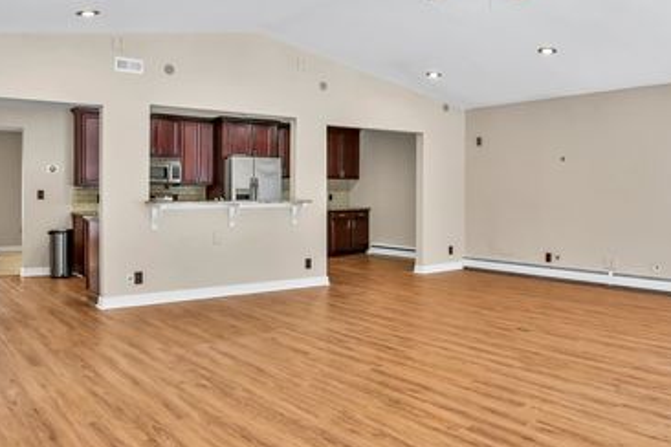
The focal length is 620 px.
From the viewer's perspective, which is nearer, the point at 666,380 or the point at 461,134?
the point at 666,380

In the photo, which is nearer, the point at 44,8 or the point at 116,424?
the point at 116,424

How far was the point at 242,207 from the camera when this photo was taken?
23.4 feet

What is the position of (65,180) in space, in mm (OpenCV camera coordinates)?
(-3775, -610, 8736)

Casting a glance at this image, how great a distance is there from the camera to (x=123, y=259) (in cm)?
630

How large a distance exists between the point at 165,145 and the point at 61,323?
309 centimetres

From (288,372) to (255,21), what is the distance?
3668mm

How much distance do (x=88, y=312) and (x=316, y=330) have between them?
234 cm

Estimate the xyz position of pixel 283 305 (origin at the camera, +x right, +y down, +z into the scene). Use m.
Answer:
(-0.54, 0.84, 6.49)

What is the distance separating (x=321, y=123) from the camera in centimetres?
759

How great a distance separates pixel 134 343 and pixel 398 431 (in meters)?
2.57

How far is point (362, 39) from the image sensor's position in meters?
6.76

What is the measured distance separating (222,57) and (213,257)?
2193 mm

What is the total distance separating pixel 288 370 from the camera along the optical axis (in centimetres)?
421

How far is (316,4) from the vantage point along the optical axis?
18.6 feet

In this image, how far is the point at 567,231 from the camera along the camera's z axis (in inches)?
320

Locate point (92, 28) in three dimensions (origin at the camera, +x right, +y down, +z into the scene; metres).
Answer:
(-2.24, -1.81, 5.71)

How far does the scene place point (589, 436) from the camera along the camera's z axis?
3.10m

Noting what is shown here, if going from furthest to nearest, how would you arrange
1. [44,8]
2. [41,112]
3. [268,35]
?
[41,112]
[268,35]
[44,8]

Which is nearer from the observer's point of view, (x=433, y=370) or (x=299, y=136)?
(x=433, y=370)

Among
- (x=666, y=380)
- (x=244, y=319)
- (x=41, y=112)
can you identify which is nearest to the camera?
(x=666, y=380)

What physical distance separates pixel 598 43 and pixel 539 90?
5.96 feet

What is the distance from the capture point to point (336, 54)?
7.40 m
